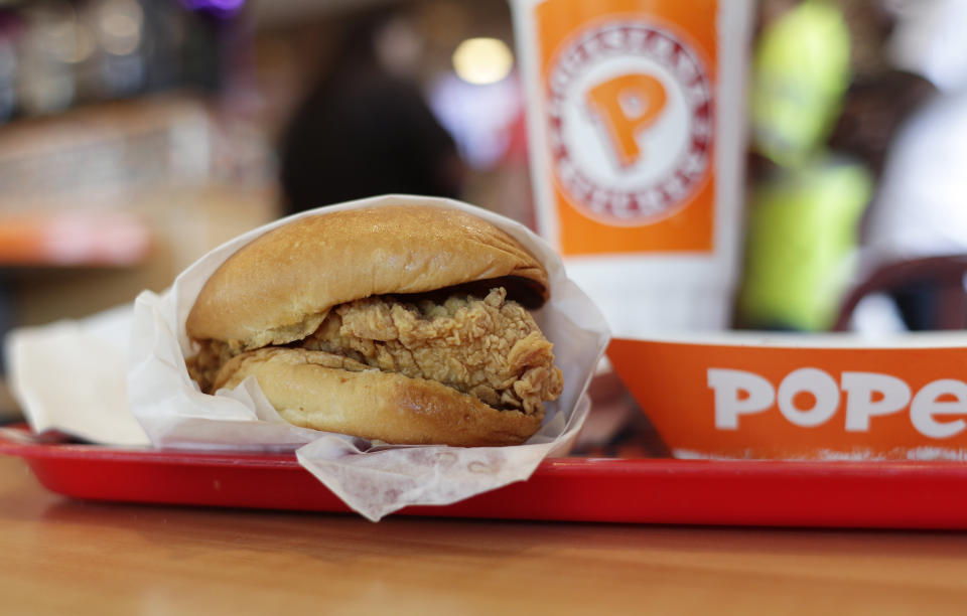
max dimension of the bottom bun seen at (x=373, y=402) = 100 mm.
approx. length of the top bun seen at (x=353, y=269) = 104 mm.
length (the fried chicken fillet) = 116 mm.
